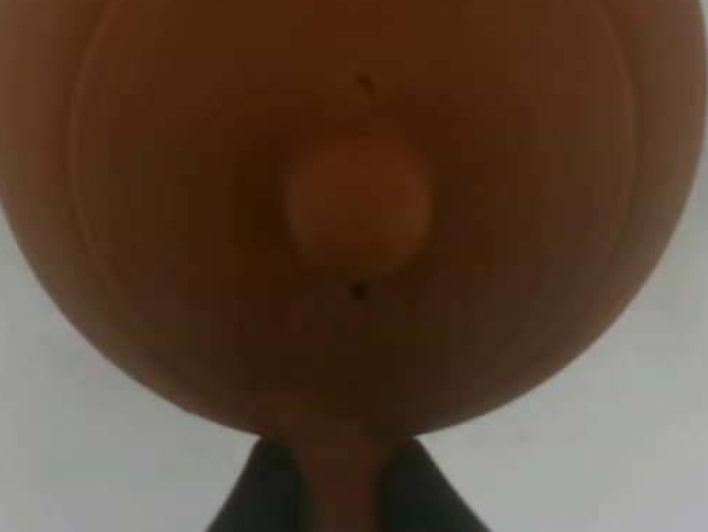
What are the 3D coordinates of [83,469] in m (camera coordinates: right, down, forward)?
(-0.060, 0.045, 0.193)

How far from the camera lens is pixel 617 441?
7.73 inches

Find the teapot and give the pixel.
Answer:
(342, 157)

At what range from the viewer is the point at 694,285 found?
181 millimetres

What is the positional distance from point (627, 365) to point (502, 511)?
0.04 metres

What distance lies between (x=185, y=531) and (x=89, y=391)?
40mm

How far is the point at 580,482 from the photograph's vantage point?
0.20 metres

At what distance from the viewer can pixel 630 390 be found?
0.629 ft

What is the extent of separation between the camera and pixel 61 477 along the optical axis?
193 mm

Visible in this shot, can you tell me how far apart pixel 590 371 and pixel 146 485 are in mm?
101

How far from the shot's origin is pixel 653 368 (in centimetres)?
19.0

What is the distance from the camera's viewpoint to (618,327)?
0.19 metres

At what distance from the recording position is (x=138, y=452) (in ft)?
0.63

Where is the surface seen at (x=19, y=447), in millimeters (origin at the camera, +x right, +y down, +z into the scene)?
(-74, 40, 191)

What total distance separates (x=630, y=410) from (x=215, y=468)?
0.09 metres
